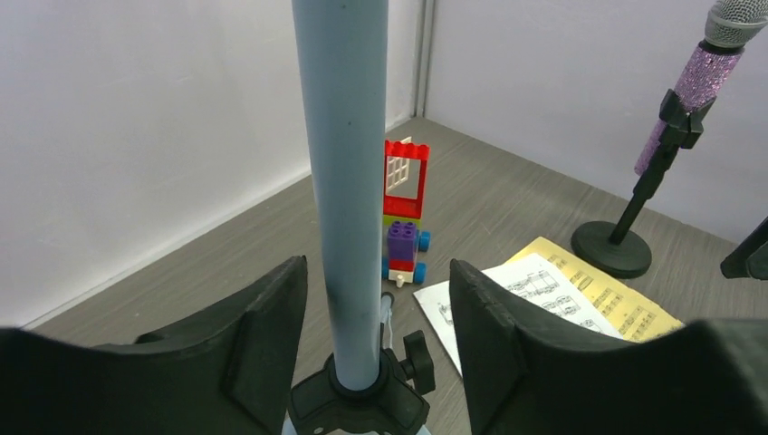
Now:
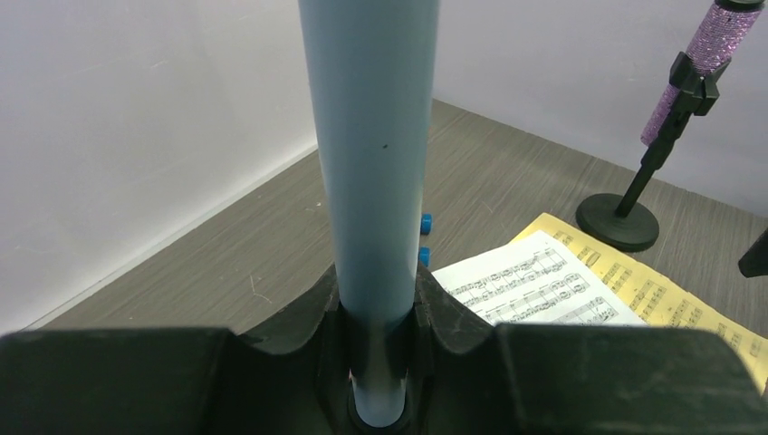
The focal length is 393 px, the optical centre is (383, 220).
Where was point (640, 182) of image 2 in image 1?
[632, 210]
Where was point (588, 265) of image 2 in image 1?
[580, 288]
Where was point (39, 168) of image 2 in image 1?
[67, 168]
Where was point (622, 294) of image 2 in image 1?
[612, 318]
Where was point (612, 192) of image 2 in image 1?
[607, 220]
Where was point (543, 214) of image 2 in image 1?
[539, 238]
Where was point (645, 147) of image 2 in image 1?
[637, 177]
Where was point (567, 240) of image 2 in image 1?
[561, 264]
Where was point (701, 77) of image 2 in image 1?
[687, 113]
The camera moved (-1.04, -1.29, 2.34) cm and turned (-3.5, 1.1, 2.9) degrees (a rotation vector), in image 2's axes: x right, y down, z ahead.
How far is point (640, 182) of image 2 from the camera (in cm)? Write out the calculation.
In image 1: (632, 210)
Lens distortion: small
Corrected for the turn = (632, 210) rotated by (3.5, -1.1, -2.9) degrees = (621, 174)
Disparity in x = 621 - 640 = -19 px
Pixels from centre = 621 - 383 = 238 px
Depth = (focal length * move right - pixels from centre * move ahead) / disparity = (393 * (-1.04) - 238 * 2.34) / (-19) = (-408.72 - 556.92) / (-19) = -965.64 / (-19) = 50.8 cm
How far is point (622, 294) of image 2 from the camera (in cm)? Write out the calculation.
In image 1: (612, 318)
Lens distortion: small
Corrected for the turn = (612, 318) rotated by (3.5, -1.1, -2.9) degrees = (603, 281)
Disparity in x = 603 - 622 = -19 px
Pixels from centre = 603 - 383 = 220 px
Depth = (focal length * move right - pixels from centre * move ahead) / disparity = (393 * (-1.04) - 220 * 2.34) / (-19) = (-408.72 - 514.8) / (-19) = -923.52 / (-19) = 48.6 cm
